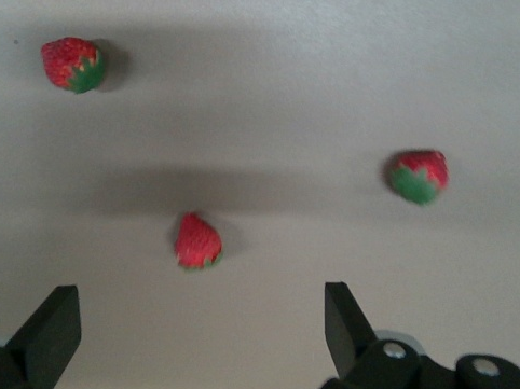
1. State the lateral offset of the red strawberry at (197, 245) with respect to the gripper tips.
0.008 m left
2. Quick check: fingertips to the red strawberry at (197, 245), along the approach axis, how far?
0.095 m
